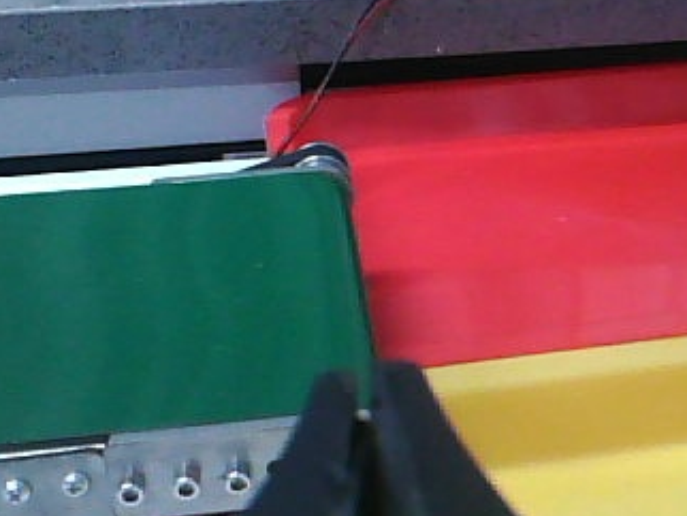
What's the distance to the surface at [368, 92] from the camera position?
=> 57.9 centimetres.
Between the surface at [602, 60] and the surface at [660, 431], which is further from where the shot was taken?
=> The surface at [602, 60].
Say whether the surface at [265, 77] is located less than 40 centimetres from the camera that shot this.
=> No.
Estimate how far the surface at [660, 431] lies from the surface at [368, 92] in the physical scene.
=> 27.3 centimetres.
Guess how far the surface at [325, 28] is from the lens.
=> 55.3 centimetres.
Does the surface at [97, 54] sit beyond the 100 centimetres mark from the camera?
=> No.
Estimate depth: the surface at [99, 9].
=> 53.9 centimetres.
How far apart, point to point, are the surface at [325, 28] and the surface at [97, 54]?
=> 12.2 centimetres.
